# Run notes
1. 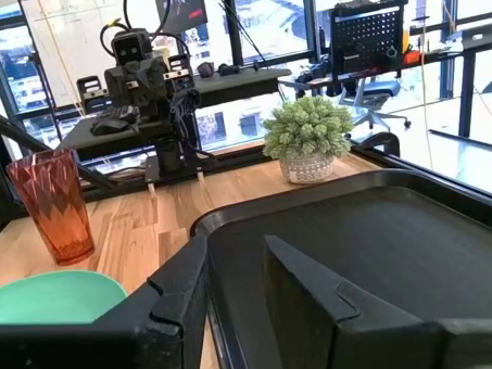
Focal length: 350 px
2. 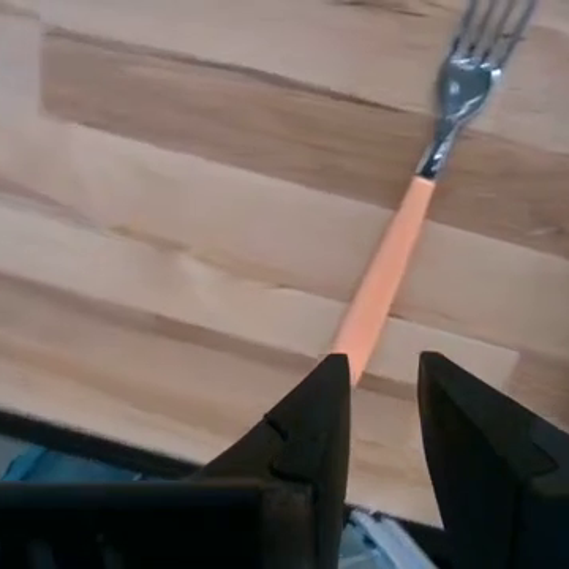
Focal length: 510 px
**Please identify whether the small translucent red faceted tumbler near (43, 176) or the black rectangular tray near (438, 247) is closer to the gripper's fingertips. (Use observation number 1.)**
The black rectangular tray.

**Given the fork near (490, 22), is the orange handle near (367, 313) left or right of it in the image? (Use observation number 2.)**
Left.

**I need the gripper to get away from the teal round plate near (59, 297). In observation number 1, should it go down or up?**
Up.

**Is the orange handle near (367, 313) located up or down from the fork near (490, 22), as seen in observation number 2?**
Down.

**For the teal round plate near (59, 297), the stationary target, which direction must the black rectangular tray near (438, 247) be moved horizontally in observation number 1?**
Left.

